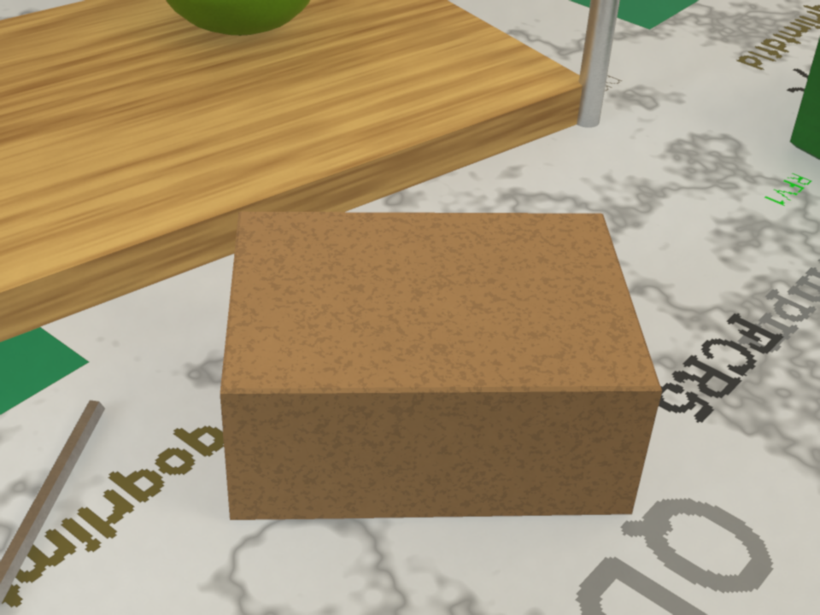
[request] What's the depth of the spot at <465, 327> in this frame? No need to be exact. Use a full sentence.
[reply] The range from the camera to the spot at <465, 327> is 10 inches.
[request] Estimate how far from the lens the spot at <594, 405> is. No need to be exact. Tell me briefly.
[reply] The spot at <594, 405> is at a depth of 10 inches.
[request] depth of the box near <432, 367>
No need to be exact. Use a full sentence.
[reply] The distance from the camera to the box near <432, 367> is 10 inches.
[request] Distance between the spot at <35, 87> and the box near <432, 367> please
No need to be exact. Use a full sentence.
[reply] Going straight from the spot at <35, 87> to the box near <432, 367> covers 8 inches.
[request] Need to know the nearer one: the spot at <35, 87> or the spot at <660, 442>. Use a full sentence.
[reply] Out of the spot at <35, 87> and the spot at <660, 442>, closest to the camera is the spot at <660, 442>.
